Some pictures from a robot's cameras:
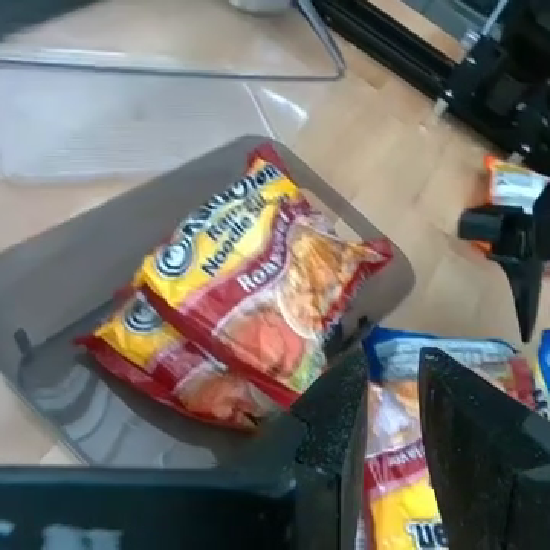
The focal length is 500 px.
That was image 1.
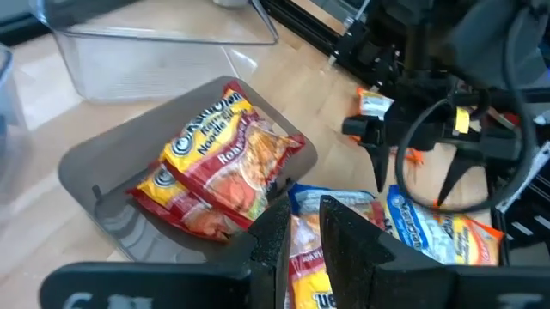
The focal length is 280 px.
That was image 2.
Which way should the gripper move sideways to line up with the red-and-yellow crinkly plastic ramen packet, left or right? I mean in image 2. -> left
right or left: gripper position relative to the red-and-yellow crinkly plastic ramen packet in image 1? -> right
